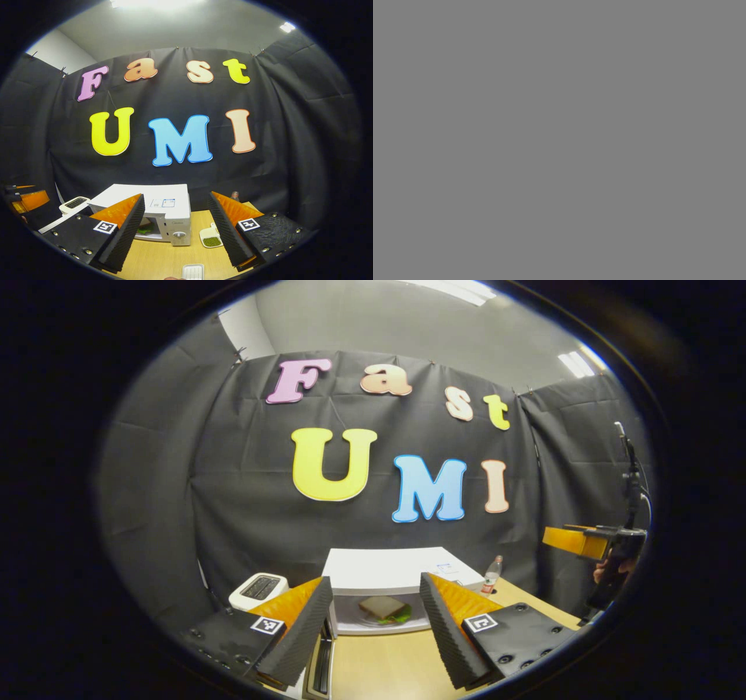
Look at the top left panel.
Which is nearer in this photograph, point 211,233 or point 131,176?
point 211,233

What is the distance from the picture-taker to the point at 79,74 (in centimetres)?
57.8

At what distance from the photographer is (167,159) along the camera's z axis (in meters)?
0.670

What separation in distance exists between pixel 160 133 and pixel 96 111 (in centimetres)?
45.5

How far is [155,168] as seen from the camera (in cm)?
66.2

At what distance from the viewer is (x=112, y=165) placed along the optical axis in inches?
24.70

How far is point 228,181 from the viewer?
686 mm

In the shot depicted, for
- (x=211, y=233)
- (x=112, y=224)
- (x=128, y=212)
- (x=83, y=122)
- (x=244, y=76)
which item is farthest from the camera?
(x=244, y=76)

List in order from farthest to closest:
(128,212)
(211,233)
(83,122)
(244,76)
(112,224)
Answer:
(244,76), (83,122), (211,233), (128,212), (112,224)

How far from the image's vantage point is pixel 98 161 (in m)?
0.613

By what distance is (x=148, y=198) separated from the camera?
43.0cm

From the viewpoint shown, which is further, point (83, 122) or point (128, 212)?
point (83, 122)

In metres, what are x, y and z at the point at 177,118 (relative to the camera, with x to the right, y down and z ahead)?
(-0.045, -0.136, 0.686)

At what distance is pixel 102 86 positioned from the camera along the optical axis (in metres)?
0.626

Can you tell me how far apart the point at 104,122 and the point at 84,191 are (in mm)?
559

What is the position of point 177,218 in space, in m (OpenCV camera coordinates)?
(-0.019, 0.267, 0.305)

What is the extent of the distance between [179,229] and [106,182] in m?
0.566

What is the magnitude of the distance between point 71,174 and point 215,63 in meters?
1.348

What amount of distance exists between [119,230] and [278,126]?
942 mm

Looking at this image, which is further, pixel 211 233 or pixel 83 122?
pixel 83 122

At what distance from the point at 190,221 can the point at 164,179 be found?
38.0 centimetres

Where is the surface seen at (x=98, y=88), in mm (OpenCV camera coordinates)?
(-581, -410, 621)

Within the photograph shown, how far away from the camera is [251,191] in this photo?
68.0 cm
